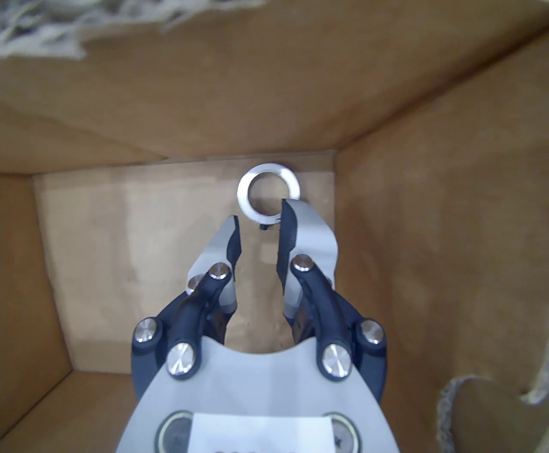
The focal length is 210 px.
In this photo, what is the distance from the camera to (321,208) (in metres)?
0.178

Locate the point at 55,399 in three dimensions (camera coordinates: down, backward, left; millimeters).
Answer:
(178, -174, 205)

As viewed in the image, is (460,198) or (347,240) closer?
(460,198)

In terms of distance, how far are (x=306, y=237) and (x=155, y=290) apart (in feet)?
0.552

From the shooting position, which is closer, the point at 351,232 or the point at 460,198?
the point at 460,198

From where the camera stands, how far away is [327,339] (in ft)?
0.197

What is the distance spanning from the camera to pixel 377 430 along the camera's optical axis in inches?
1.78

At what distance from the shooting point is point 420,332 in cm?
7.8

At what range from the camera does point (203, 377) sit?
53 mm

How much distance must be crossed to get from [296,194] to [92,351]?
267 mm

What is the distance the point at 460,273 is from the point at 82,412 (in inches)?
11.85

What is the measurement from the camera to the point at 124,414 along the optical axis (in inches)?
6.58

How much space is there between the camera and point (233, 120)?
3.75 inches

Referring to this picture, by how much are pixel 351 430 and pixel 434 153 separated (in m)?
0.090

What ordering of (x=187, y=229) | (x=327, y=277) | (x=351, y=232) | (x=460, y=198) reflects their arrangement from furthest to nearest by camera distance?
(x=187, y=229), (x=351, y=232), (x=327, y=277), (x=460, y=198)

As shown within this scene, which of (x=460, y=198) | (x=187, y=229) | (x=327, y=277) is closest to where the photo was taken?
(x=460, y=198)

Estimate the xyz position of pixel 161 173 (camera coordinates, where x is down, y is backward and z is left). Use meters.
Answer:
(-0.040, -0.178, 0.091)

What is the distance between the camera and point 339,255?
17.2 centimetres

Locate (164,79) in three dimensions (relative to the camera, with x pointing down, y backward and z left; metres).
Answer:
(-0.041, -0.059, 0.030)

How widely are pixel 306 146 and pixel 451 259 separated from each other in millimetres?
118

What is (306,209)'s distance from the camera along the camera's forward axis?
0.116 metres

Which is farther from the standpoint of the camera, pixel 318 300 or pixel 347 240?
pixel 347 240

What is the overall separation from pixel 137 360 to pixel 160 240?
0.452 ft
